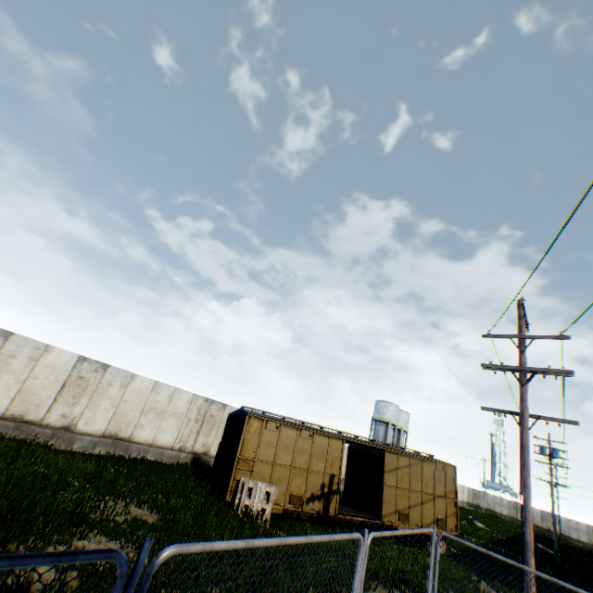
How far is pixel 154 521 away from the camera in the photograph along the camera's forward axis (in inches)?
343

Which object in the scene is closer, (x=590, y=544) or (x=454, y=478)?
(x=454, y=478)

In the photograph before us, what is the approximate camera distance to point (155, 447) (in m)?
15.0

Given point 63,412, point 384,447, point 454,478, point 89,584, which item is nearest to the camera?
point 89,584

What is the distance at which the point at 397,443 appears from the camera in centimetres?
5359

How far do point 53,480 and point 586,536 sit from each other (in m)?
79.3

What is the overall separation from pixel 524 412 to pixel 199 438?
15.5 meters

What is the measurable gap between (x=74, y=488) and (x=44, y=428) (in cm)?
524

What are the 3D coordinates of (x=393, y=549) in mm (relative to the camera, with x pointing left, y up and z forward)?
(-3620, -9475, 11086)

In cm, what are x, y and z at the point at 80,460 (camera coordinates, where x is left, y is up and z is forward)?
(787, -598, 1078)

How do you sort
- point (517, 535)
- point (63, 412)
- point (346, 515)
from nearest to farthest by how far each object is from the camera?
point (63, 412), point (346, 515), point (517, 535)

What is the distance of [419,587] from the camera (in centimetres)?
1003

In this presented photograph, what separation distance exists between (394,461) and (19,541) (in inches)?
577

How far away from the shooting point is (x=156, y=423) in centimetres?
1516

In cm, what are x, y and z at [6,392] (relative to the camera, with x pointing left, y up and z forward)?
(1086, -359, 1109)

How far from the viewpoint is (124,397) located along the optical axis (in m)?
14.1

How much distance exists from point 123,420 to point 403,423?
172 ft

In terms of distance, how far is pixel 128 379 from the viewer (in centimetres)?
1429

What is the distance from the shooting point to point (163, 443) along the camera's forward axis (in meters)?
15.4

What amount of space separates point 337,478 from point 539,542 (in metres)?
39.9

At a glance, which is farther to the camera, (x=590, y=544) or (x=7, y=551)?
(x=590, y=544)

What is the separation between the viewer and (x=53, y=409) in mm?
12094

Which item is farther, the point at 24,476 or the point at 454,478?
the point at 454,478
